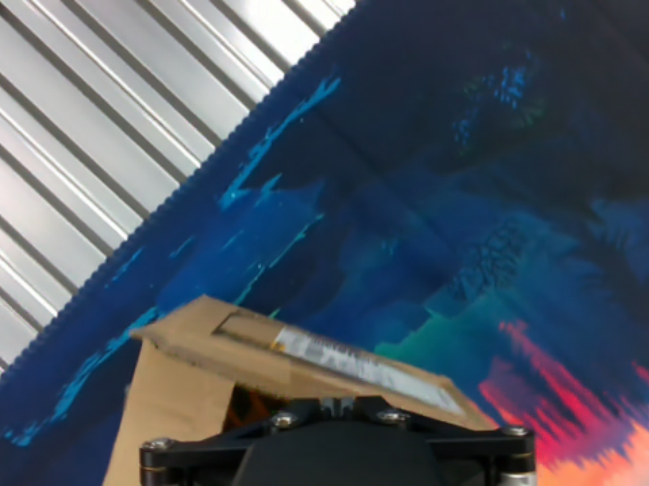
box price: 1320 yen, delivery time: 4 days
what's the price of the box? the box costs 1320 yen.
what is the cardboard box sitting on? a colorful, mostly blue cloth or mat
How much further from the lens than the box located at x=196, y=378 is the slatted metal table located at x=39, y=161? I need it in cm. The slatted metal table located at x=39, y=161 sits 15.0 cm further back.
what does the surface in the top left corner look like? it's shiny silver metal with parallel ridges and dark grooves.
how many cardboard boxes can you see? one
